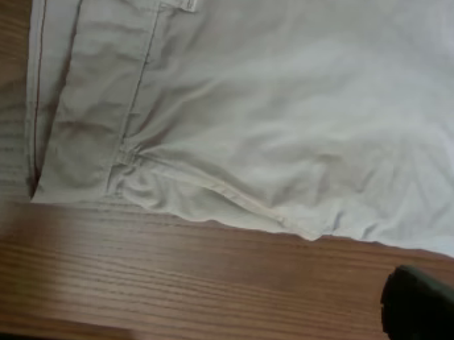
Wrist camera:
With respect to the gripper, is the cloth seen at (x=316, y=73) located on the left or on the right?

Right

